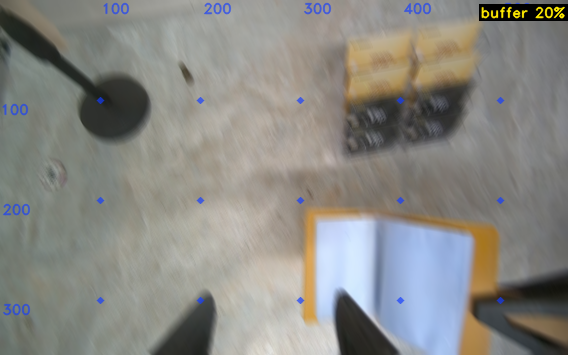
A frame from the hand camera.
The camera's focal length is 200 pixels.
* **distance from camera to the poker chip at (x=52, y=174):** 322 millimeters
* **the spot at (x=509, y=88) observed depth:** 351 millimeters
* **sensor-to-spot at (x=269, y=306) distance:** 282 millimeters
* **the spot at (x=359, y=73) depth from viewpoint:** 254 millimeters
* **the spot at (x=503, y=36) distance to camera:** 375 millimeters
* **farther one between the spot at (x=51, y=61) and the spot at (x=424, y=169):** the spot at (x=424, y=169)
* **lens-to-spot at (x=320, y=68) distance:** 360 millimeters
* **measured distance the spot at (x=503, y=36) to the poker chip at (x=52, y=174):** 831 millimeters
